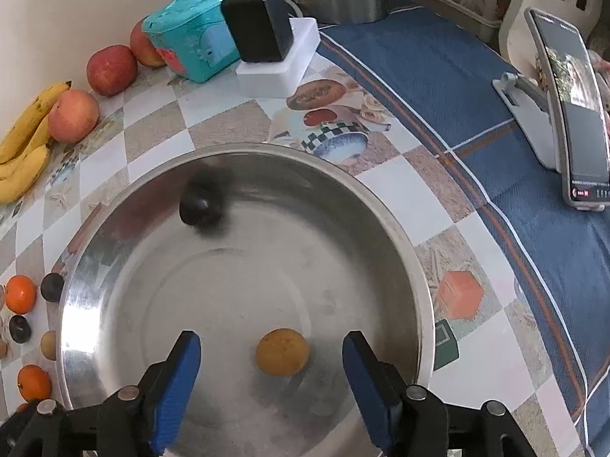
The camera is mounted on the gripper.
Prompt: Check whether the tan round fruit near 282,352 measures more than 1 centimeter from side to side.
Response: yes

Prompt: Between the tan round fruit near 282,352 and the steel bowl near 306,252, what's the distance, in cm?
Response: Around 6.3 centimeters.

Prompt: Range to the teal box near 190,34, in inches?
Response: Somewhere near 8.0 inches.

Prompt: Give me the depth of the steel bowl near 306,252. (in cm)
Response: 17.4 centimeters.

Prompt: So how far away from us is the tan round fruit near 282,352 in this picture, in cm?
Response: Roughly 14.0 centimeters from the viewpoint.

